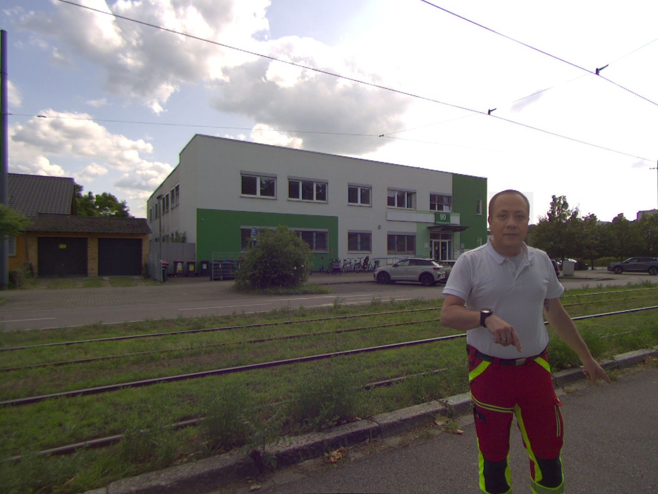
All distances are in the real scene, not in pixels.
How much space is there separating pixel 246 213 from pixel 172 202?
964cm

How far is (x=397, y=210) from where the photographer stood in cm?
3615

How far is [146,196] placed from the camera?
53181 mm

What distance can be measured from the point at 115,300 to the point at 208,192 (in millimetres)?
14769

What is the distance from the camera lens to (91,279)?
21.8 metres

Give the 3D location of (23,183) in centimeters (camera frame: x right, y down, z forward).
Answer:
(-2194, -437, 3042)

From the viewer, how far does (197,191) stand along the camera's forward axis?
91.2 feet

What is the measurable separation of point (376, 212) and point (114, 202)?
27.9m

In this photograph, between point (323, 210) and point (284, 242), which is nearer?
point (284, 242)

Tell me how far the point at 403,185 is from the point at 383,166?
268 centimetres

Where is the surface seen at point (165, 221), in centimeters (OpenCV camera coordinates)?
(-1537, -234, 3916)

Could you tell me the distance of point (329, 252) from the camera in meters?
32.8

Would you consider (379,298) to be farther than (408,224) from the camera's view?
No

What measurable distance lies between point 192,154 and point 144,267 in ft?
25.8

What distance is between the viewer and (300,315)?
945 cm

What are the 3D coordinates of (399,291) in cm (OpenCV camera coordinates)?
(294, 179, 1665)

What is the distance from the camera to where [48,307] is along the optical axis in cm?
1264

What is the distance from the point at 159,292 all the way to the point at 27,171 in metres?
24.1

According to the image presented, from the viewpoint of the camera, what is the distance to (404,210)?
36.5m

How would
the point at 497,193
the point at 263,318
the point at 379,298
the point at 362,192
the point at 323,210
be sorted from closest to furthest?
the point at 497,193 < the point at 263,318 < the point at 379,298 < the point at 323,210 < the point at 362,192

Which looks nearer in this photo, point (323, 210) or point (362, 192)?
point (323, 210)

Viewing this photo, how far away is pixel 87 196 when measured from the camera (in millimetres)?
41980

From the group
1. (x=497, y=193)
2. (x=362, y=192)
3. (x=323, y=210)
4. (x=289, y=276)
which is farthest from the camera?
(x=362, y=192)
